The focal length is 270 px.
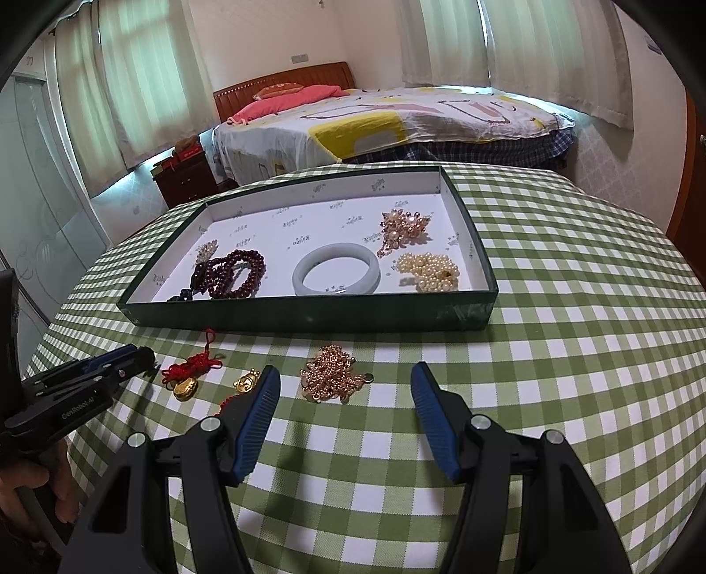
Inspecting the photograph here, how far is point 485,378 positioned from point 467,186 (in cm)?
25.3

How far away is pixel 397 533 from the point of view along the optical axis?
0.088m

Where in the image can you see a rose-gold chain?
(334, 380)

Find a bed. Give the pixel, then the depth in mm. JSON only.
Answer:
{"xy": [397, 119], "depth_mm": 486}

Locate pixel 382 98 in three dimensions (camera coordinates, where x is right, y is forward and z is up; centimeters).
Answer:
(16.8, 90.7, 88.1)

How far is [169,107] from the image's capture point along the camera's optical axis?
1446 millimetres

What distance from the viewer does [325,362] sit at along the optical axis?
0.520 ft

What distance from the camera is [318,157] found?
469mm

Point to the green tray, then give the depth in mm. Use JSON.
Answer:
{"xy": [309, 315], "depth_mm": 166}

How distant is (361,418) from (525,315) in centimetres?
13.0

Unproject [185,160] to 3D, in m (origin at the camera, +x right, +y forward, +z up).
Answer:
(-1.212, 1.595, 1.101)

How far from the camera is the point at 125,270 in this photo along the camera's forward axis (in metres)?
0.345

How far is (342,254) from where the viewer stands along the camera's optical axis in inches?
9.12

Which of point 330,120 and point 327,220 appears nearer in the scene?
point 327,220

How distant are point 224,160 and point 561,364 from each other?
208.7 centimetres

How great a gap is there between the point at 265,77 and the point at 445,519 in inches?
111.08

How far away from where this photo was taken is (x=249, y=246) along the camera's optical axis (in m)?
0.281

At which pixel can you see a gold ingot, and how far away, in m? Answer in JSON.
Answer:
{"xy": [188, 376], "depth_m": 0.168}

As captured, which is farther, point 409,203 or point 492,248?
point 409,203

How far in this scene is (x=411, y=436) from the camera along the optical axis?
122mm

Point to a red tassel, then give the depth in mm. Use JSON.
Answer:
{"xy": [245, 381], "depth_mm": 158}

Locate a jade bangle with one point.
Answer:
(338, 275)

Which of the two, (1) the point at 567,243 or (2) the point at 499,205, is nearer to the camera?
(1) the point at 567,243
